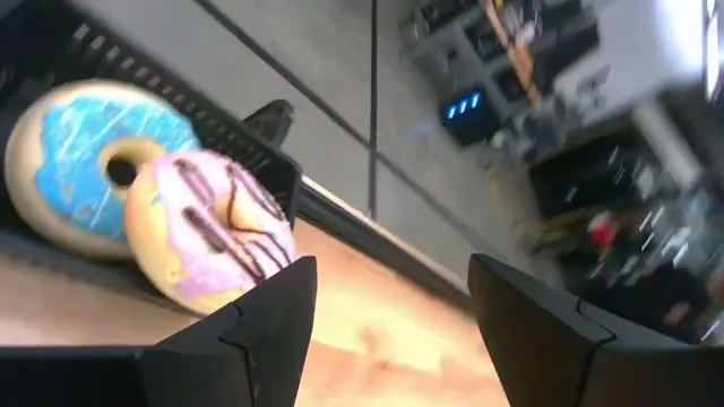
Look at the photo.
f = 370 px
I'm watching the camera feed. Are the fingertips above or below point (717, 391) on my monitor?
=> above
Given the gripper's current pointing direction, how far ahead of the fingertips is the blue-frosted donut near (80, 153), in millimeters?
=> 57 mm
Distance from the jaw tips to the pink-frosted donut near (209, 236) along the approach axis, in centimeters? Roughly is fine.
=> 4 cm
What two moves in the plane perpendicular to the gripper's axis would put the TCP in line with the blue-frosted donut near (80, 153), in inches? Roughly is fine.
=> 5 in left, then 1 in up
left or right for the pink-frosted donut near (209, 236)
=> left
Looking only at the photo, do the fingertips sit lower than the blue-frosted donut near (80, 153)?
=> yes
